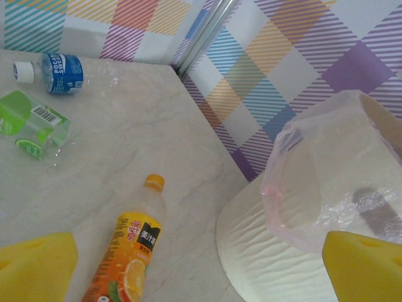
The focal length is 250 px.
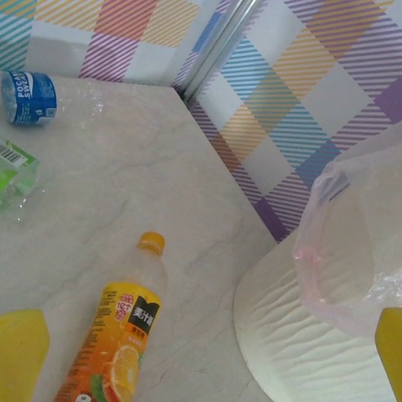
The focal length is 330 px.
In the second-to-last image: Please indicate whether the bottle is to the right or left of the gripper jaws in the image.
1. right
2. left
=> 2
